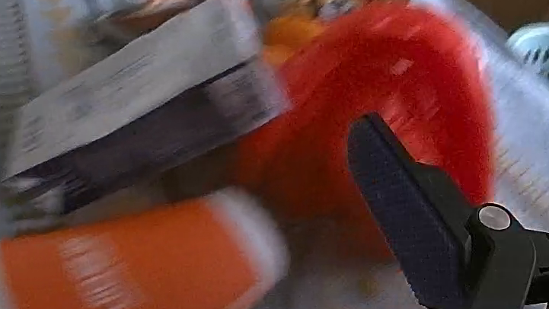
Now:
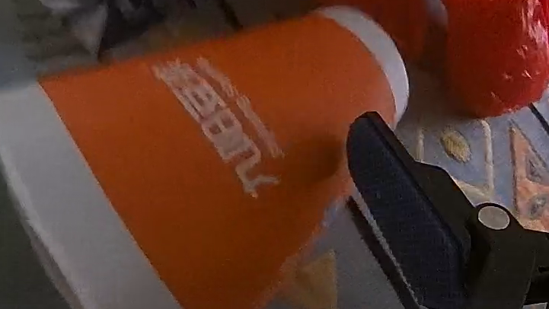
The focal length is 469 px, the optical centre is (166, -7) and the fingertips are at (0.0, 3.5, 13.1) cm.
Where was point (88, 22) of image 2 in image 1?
[46, 196]
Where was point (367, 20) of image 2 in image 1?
[248, 203]
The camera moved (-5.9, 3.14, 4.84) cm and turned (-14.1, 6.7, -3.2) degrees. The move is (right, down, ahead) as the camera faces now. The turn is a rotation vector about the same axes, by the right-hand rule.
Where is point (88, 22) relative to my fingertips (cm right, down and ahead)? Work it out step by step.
Match in image 1: (46, 196)
Lens distortion: too large to triangulate
Estimated depth ≈ 17.0 cm
Right of the camera = (x − centre x) × depth / focal length = (88 − 166) × 17.0 / 469 = -2.8 cm
Down from the camera = (y − centre y) × depth / focal length = (22 − (-7)) × 17.0 / 469 = 1.1 cm
Offset = (right, down, depth) − fingertips = (-2.8, 1.1, 17.0) − (0.0, 3.5, 13.1) = (-2.8, -2.4, 3.9) cm
Between the fingers? no
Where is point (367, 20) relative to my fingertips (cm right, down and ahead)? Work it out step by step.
Match in image 1: (248, 203)
Lens distortion: noticeable, but triangulation still works here
Corrected for the turn = (248, 203) rotated by (14.1, -6.7, 3.2) degrees = (180, 77)
Shift in x = 180 − 367 = -187 px
Pixels from centre = 180 − 166 = 14 px
Depth = (focal length × move right − pixels from centre × move ahead) / shift = (469 × (-5.9) − 14 × 4.84) / (-187) = (-2767.1 − 67.76) / (-187) = -2834.86 / (-187) = 15.2 cm
Right of the camera ≈ 7.0 cm
Down from the camera ≈ 0.9 cm
Offset = (right, down, depth) − fingertips = (7.0, 0.9, 15.2) − (0.0, 3.5, 13.1) = (7.0, -2.6, 2.1) cm
Between the fingers? no
